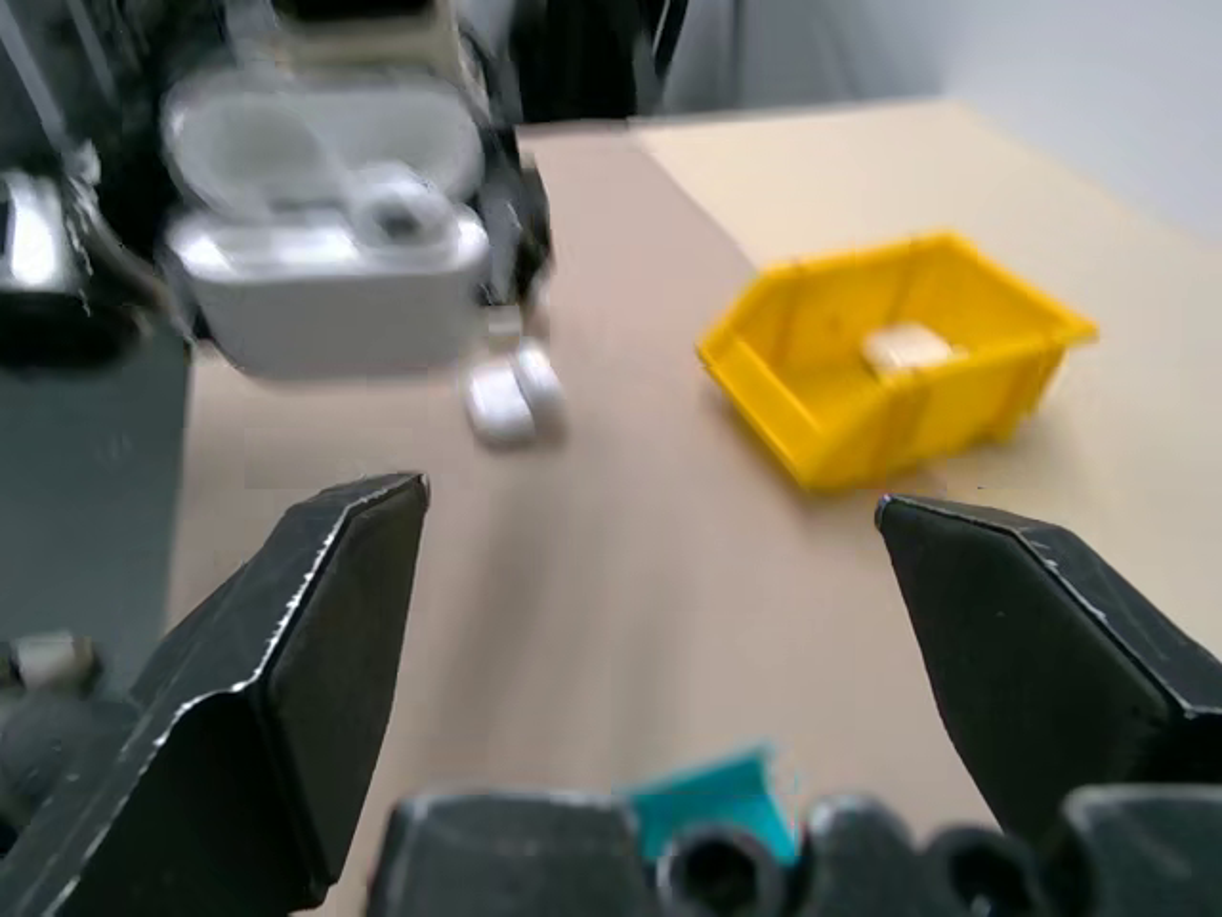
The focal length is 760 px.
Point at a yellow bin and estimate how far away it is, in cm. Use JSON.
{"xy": [846, 421], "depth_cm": 35.0}
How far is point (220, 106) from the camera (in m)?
0.13
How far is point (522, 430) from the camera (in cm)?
41.0
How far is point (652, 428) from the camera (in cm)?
42.2
